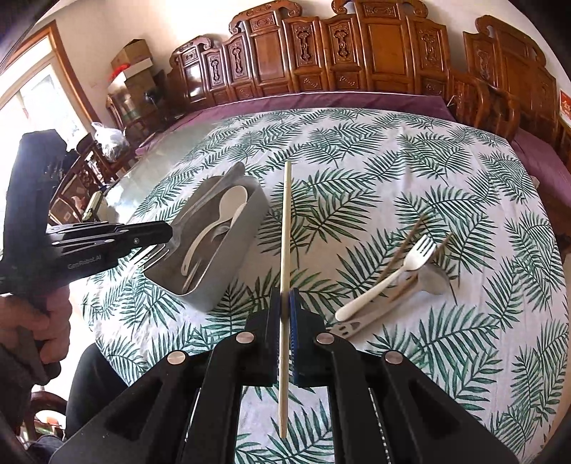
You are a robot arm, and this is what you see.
I need to know which is nearer the camera, point x=176, y=86 or point x=282, y=137.
=> point x=282, y=137
I need to know which is nearer the camera, point x=105, y=240 or point x=397, y=183.
=> point x=105, y=240
I need to know which is nearer the camera, point x=422, y=134 or point x=125, y=161.
=> point x=422, y=134
please estimate depth for point x=195, y=93
Give it in cm.
=> 139.7
